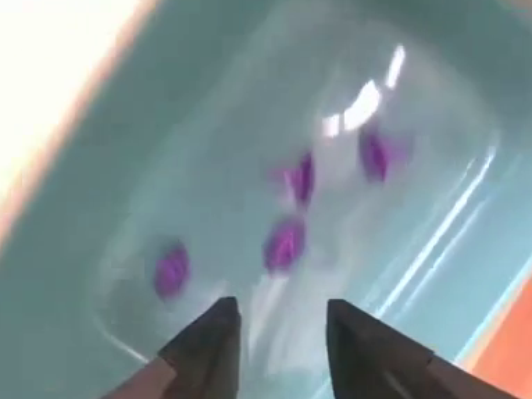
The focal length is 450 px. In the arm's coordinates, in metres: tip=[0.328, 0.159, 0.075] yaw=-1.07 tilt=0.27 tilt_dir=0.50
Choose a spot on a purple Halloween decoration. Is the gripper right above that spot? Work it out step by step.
Purple Halloween decoration: pixel (297, 175)
Where the gripper would land: (272, 273)
Gap right in the image ≈ 0.010 m
Gap up in the image ≈ 0.041 m
Image right, in the arm's axes = (cos(yaw), sin(yaw)) = (cos(-1.07), sin(-1.07)) = (0.480, -0.877)
Image up, in the arm's axes = (-sin(yaw), cos(yaw)) = (0.877, 0.480)
Move = gap right × image right + gap up × image up = 0.010 × (0.480, -0.877) + 0.041 × (0.877, 0.480) = (0.041, 0.011) m
Goal = tip + move = (0.328, 0.159) + (0.041, 0.011) = (0.369, 0.170) m
Distance to move = √(0.041² + 0.011²) = 0.042 m
Lined up (within 0.02 m)? 0.042 ≥ 0.02, so no
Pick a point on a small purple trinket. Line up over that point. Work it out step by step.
Small purple trinket: pixel (286, 242)
Where the gripper would land: (272, 273)
Gap right in the image ≈ 0.006 m
Gap up in the image ≈ 0.013 m
Image right, in the arm's axes = (cos(yaw), sin(yaw)) = (cos(-1.07), sin(-1.07)) = (0.480, -0.877)
Image up, in the arm's axes = (-sin(yaw), cos(yaw)) = (0.877, 0.480)
Move = gap right × image right + gap up × image up = 0.006 × (0.480, -0.877) + 0.013 × (0.877, 0.480) = (0.014, 0.001) m
Goal = tip + move = (0.328, 0.159) + (0.014, 0.001) = (0.342, 0.160) m
Distance to move = √(0.014² + 0.001²) = 0.014 m
Already lined up (within 0.02 m)? 0.014 < 0.02, so yes
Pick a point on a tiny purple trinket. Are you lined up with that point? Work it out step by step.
Tiny purple trinket: pixel (385, 150)
Where the gripper would land: (272, 273)
Gap right in the image ≈ 0.046 m
Gap up in the image ≈ 0.051 m
Image right, in the arm's axes = (cos(yaw), sin(yaw)) = (cos(-1.07), sin(-1.07)) = (0.480, -0.877)
Image up, in the arm's axes = (-sin(yaw), cos(yaw)) = (0.877, 0.480)
Move = gap right × image right + gap up × image up = 0.046 × (0.480, -0.877) + 0.051 × (0.877, 0.480) = (0.067, -0.016) m
Goal = tip + move = (0.328, 0.159) + (0.067, -0.016) = (0.395, 0.143) m
Distance to move = √(0.067² + (-0.016)²) = 0.069 m
Lined up (within 0.02 m)? 0.069 ≥ 0.02, so no
